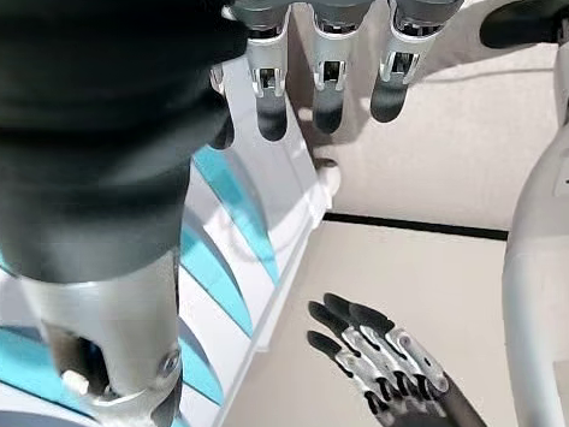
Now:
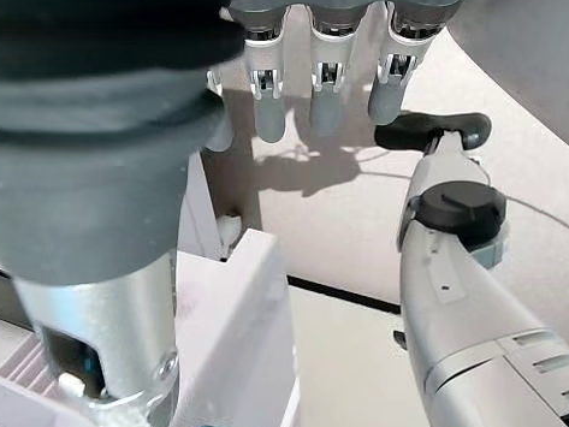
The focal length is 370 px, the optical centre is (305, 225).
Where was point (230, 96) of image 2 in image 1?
hidden
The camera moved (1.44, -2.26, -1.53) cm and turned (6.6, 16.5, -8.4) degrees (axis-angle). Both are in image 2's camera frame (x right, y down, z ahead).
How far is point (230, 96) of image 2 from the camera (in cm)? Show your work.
Same point in image 1: hidden, so can't triangulate
Depth ~ 83.0 cm
